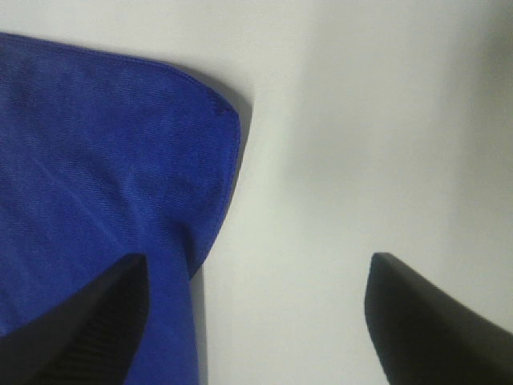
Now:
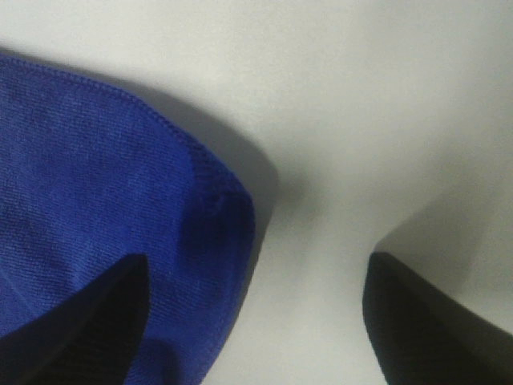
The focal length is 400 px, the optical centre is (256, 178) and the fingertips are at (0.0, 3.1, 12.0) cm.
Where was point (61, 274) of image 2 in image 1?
[115, 188]
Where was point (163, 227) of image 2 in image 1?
[183, 149]
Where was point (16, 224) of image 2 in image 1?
[84, 157]
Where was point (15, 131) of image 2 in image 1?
[86, 97]
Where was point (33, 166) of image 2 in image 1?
[97, 118]
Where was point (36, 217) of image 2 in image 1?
[96, 154]
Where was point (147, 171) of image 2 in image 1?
[174, 113]
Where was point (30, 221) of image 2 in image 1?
[93, 156]
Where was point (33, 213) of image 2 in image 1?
[94, 151]
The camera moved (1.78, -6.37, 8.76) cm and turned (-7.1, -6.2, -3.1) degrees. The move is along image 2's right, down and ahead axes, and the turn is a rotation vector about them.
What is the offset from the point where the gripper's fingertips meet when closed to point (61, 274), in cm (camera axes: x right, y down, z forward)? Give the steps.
Match in image 1: (115, 188)
Lens distortion: small
Corrected for the turn = (115, 188) rotated by (7.1, 6.2, 3.1) degrees = (162, 132)
Shift in y = 132 - 274 = -142 px
Pixels from centre = 132 - 178 = -46 px
Depth = (focal length * move down - pixels from centre * move ahead) / shift = (400 * (-6.37) - (-46) * 8.76) / (-142) = (-2548 - (-402.96)) / (-142) = -2145.04 / (-142) = 15.1 cm
Right of the camera = (x - centre x) * depth / focal length = (61 - 256) * 15.1 / 400 = -7.4 cm
Down from the camera = (y - centre y) * depth / focal length = (274 - 178) * 15.1 / 400 = 3.6 cm
From the fingertips = (right, down, depth) - fingertips = (-7.4, 3.6, 15.1) - (0.0, 3.1, 12.0) = (-7.4, 0.5, 3.1) cm
Between the fingers? no
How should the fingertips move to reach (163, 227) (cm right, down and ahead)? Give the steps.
Match in image 1: (183, 149)
Lens distortion: small
Corrected for the turn = (183, 149) rotated by (7.1, 6.2, 3.1) degrees = (229, 96)
Shift in y = 96 - 227 = -131 px
Pixels from centre = 96 - 178 = -82 px
Depth = (focal length * move down - pixels from centre * move ahead) / shift = (400 * (-6.37) - (-82) * 8.76) / (-131) = (-2548 - (-718.32)) / (-131) = -1829.68 / (-131) = 14.0 cm
Right of the camera = (x - centre x) * depth / focal length = (163 - 256) * 14.0 / 400 = -3.3 cm
Down from the camera = (y - centre y) * depth / focal length = (227 - 178) * 14.0 / 400 = 1.7 cm
From the fingertips = (right, down, depth) - fingertips = (-3.3, 1.7, 14.0) - (0.0, 3.1, 12.0) = (-3.3, -1.4, 2.0) cm
Between the fingers? no
